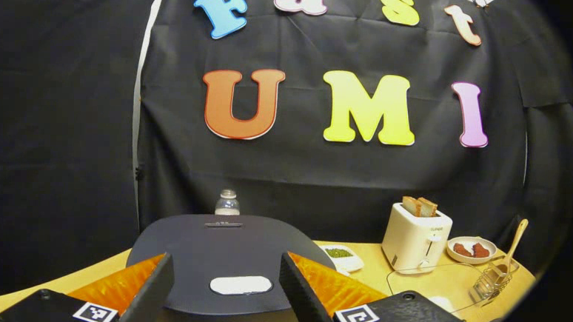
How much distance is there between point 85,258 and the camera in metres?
0.583

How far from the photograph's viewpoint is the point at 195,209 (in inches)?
32.10

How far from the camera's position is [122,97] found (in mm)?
712

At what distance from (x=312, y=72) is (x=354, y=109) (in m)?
0.203

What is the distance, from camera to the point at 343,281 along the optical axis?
107 mm

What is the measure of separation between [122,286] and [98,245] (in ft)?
2.974

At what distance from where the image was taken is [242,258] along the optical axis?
0.210 metres

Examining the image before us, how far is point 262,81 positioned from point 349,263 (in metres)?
0.697

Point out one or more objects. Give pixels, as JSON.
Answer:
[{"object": "wooden spoon", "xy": [518, 235]}, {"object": "chopstick holder", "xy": [492, 282]}]

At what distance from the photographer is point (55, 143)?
0.493 meters

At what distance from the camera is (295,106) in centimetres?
78.4

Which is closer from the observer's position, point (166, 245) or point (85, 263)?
point (166, 245)

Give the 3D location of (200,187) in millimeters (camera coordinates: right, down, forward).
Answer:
(-306, 111, 801)

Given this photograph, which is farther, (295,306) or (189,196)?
(189,196)

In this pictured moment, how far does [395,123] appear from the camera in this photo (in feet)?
2.497

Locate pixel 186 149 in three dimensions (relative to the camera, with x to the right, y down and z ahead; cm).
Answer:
(-36.0, -4.5, 79.7)

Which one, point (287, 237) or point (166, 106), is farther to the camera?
point (166, 106)
